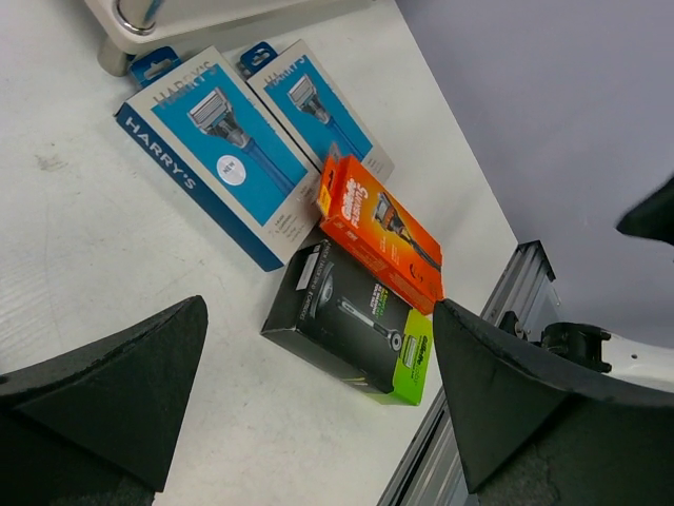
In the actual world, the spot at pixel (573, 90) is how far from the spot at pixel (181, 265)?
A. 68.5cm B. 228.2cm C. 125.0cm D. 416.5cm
A
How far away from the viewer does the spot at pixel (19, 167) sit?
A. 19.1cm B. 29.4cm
B
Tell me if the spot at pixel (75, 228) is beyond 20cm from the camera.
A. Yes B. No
A
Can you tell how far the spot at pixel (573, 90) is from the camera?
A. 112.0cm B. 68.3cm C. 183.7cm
B
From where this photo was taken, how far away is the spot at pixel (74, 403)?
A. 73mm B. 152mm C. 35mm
A
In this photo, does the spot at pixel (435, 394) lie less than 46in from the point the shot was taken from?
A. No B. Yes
B
